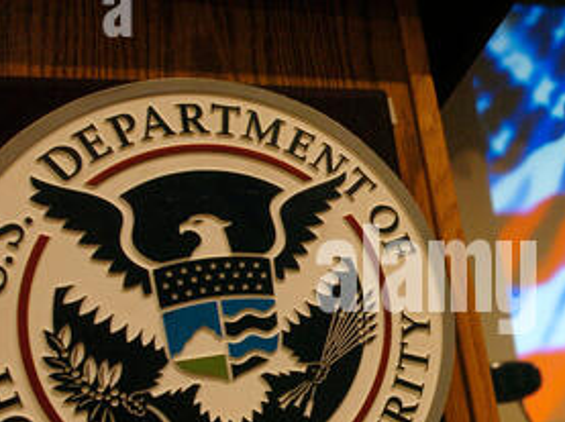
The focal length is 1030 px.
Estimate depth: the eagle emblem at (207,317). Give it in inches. 37.0 inches
